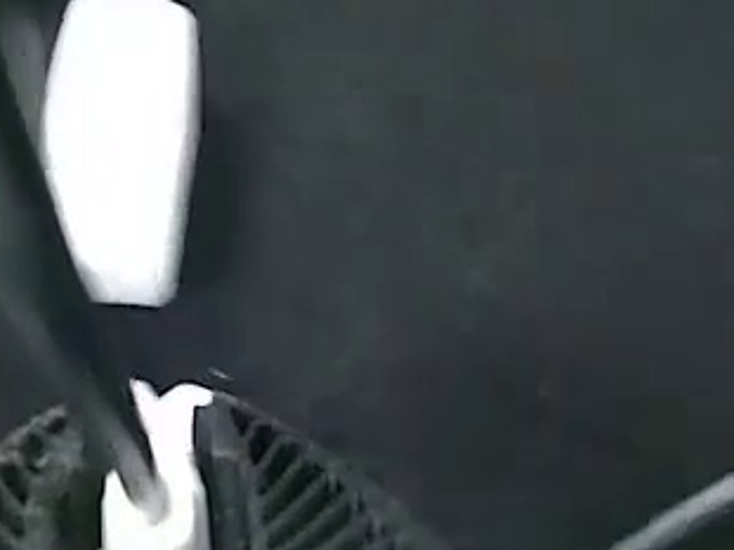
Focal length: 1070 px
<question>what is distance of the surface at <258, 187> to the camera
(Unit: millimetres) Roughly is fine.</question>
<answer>Roughly 195 millimeters.</answer>
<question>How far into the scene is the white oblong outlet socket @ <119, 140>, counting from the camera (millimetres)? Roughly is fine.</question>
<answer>Roughly 170 millimeters.</answer>
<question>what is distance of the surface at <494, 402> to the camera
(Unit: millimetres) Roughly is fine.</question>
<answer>Roughly 192 millimeters.</answer>
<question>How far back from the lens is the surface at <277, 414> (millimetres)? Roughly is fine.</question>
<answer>Roughly 188 millimeters.</answer>
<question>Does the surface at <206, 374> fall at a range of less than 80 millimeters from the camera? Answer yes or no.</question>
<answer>No.</answer>
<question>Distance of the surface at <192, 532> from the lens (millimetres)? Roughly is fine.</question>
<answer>Roughly 118 millimeters.</answer>
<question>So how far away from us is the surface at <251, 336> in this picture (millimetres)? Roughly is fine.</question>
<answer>Roughly 191 millimeters.</answer>
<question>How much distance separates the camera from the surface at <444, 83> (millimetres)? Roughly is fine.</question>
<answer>Roughly 202 millimeters.</answer>
